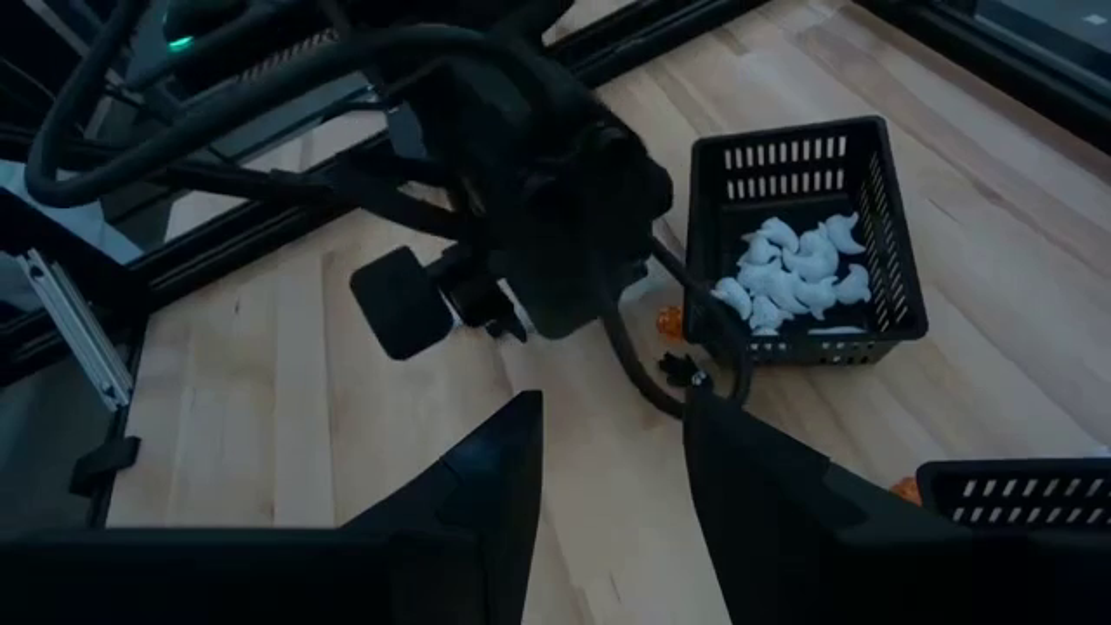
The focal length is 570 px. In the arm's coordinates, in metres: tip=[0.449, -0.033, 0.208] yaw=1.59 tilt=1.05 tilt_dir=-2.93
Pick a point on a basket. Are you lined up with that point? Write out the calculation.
Basket: at (801, 174)
Spot straight below the gripper: (722, 613)
Gap right in the picture: about 0.097 m
Gap up in the picture: about 0.248 m
Picture right, in the arm's axes = (cos(yaw), sin(yaw)) = (cos(1.59), sin(1.59)) = (-0.019, 1.000)
Picture up, in the arm's axes = (-sin(yaw), cos(yaw)) = (-1.000, -0.019)
Move = gap right * picture right + gap up * picture up = 0.097 * (-0.019, 1.000) + 0.248 * (-1.000, -0.019) = (-0.250, 0.092) m
New position = tip + move = (0.449, -0.033) + (-0.250, 0.092) = (0.199, 0.059) m
Distance to move = sqrt((-0.250)^2 + 0.092^2) = 0.266 m
Lined up (within 0.02 m)? 0.266 >= 0.02, so no
